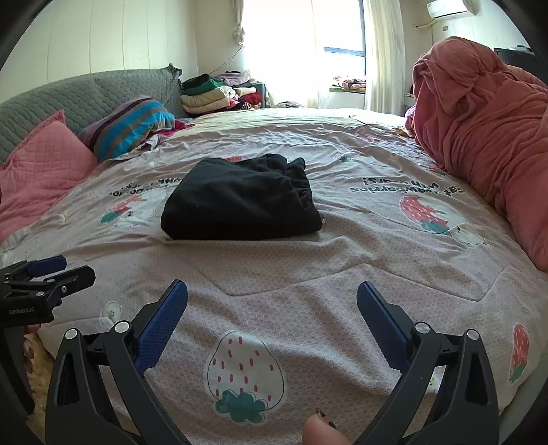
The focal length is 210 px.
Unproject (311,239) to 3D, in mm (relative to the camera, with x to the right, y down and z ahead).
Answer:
(47, 18, 249)

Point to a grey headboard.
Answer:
(86, 96)

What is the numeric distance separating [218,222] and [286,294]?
113 mm

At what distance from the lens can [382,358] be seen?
0.393 ft

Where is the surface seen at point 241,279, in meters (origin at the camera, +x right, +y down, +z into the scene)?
(-0.031, 0.055, 0.204)

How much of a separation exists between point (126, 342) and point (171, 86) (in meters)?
2.125

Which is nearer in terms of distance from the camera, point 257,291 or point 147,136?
point 257,291

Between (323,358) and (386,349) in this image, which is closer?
(386,349)

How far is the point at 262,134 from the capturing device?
0.730 m

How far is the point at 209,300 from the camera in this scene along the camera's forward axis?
18.2 centimetres

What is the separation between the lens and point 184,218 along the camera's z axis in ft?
0.775

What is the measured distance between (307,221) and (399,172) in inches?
12.90

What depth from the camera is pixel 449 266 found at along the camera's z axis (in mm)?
172

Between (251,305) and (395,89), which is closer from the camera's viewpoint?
(251,305)

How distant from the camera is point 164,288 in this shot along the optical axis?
19.5 centimetres

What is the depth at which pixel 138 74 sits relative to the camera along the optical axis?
109.4cm

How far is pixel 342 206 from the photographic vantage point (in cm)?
31.1

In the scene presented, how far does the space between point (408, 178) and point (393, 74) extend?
9.324ft
